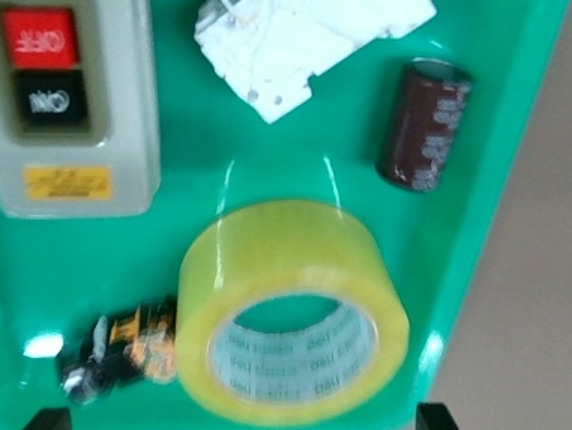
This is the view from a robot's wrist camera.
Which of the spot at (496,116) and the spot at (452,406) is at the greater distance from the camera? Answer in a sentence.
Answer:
From the camera's viewpoint, the farther of the spot at (496,116) and the spot at (452,406) is the spot at (452,406).
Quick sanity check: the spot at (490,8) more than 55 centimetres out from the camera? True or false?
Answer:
false
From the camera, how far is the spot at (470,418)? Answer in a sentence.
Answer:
The range from the camera to the spot at (470,418) is 40.9 centimetres.
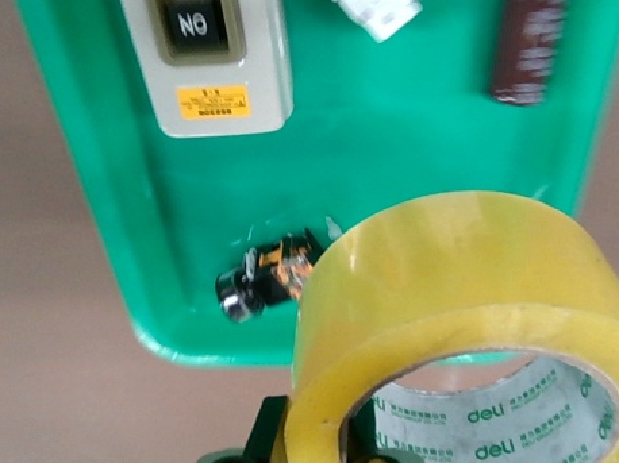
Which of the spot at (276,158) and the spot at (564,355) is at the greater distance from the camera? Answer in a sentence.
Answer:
From the camera's viewpoint, the farther of the spot at (276,158) and the spot at (564,355) is the spot at (276,158).
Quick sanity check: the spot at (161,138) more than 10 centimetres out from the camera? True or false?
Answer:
true
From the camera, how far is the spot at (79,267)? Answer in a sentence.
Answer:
The range from the camera to the spot at (79,267) is 35.8 centimetres.
